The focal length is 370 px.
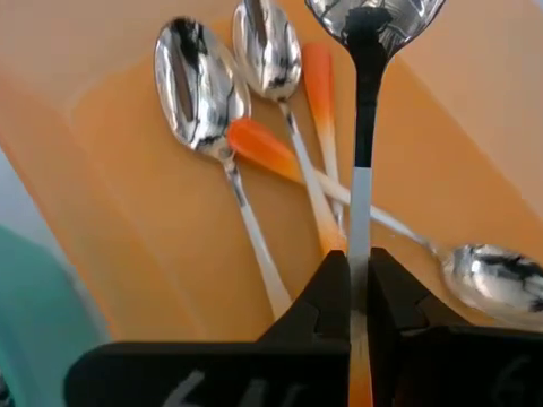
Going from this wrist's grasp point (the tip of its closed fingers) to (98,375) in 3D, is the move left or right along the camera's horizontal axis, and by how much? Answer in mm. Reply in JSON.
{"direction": "left", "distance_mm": 39}

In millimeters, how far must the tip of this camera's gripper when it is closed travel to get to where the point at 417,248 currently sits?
86

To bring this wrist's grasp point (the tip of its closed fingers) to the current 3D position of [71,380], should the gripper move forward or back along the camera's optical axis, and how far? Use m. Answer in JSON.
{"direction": "back", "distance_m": 0.068}

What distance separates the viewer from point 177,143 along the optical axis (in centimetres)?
19.6

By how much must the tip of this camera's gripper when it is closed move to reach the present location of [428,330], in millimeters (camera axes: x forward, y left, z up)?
(-51, -3, -1)

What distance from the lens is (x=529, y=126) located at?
202mm

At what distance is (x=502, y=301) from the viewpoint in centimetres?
15.4

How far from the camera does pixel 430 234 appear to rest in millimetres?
180

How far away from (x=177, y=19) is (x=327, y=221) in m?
0.12

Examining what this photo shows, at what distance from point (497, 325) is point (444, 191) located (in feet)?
0.23

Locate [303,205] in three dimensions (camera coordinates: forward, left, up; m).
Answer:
(0.184, -0.017, -0.001)

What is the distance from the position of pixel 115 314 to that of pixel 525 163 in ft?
0.73

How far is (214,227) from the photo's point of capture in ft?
0.60

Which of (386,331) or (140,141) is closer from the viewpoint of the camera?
(386,331)

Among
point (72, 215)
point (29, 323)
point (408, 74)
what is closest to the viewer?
point (29, 323)

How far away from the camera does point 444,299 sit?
0.17 meters

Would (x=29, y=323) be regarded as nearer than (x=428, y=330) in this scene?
No

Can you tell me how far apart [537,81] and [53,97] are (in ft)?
0.92

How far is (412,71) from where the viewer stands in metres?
0.21

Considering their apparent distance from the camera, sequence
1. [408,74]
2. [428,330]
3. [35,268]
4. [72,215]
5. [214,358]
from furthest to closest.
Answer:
[408,74] > [72,215] > [35,268] > [428,330] > [214,358]

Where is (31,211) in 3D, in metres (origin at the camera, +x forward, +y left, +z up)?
(0.188, 0.114, -0.004)

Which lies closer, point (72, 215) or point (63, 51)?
point (72, 215)

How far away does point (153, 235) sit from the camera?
18.1cm

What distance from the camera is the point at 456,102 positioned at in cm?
20.6

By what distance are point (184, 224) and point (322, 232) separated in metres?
0.07

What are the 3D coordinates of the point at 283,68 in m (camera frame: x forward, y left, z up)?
(0.187, -0.006, 0.068)

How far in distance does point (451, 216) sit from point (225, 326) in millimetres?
124
